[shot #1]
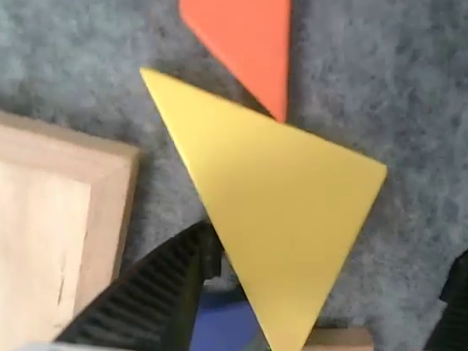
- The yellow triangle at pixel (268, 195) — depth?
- Approximately 10.5 cm.
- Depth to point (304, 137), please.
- It's about 10.2 cm away.
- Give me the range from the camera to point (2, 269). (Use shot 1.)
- That's 12.7 cm.
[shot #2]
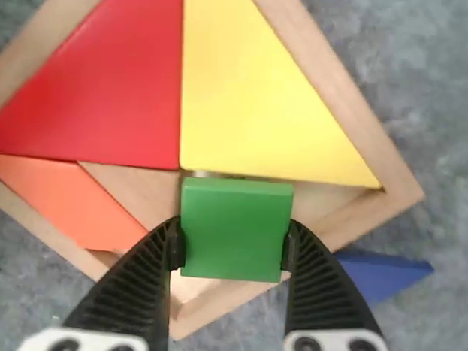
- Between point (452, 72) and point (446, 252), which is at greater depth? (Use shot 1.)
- Point (446, 252) is the farther one.
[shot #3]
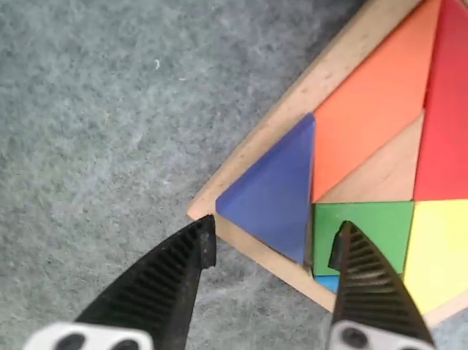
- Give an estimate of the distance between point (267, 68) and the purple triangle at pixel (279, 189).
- Straight line: 4.5 cm.
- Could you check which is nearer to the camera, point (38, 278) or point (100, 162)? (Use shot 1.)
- Point (100, 162) is closest.
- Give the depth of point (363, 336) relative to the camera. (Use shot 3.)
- 7.3 cm or so.
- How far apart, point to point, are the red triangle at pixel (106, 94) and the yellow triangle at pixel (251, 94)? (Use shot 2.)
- Straight line: 4.5 cm.
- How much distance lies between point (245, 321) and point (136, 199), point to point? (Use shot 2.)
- Roughly 8.4 cm.
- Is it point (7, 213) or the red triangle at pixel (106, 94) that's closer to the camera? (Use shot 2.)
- The red triangle at pixel (106, 94).
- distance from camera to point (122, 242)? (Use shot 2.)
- I'd estimate 13.2 cm.
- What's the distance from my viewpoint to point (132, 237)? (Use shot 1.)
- It's roughly 12.5 cm from the lens.
